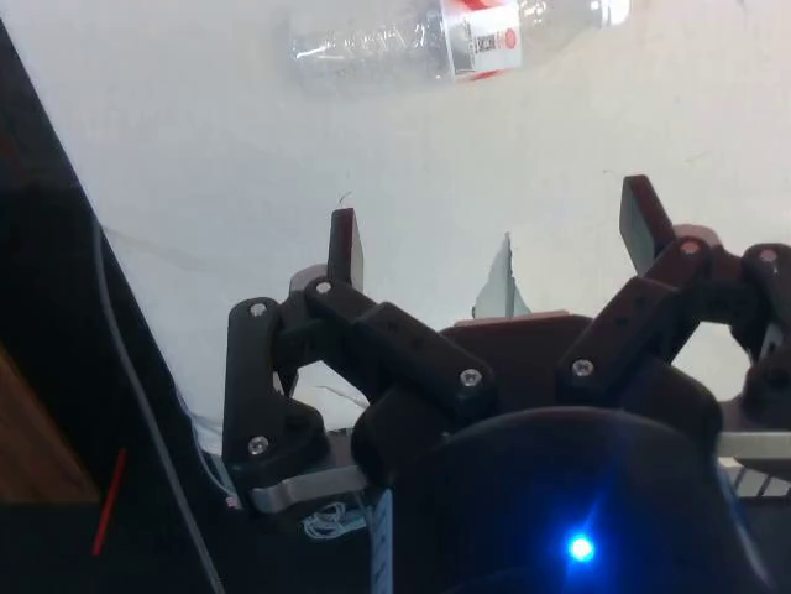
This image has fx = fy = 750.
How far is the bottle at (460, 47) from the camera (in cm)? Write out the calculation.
True size ≈ 20.3 cm
Opposite edges: (291, 47), (562, 47)
Size in the image = 562 - 291 = 271 px
Depth = focal length · true size / size in the image = 750 · 20.3 / 271 = 56.2 cm
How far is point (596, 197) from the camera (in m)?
0.67
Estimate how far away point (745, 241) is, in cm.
70.3
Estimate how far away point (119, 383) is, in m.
1.23
